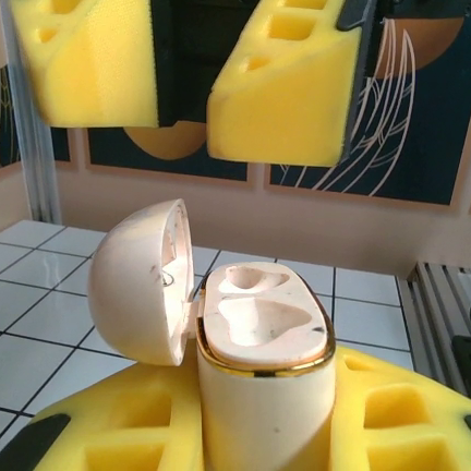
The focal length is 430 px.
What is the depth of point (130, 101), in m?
0.131
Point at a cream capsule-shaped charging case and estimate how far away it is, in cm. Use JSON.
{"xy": [262, 329], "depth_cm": 7.3}
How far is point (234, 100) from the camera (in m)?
0.086
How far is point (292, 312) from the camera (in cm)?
7.4
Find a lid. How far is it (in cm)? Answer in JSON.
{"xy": [141, 272], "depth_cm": 6.7}
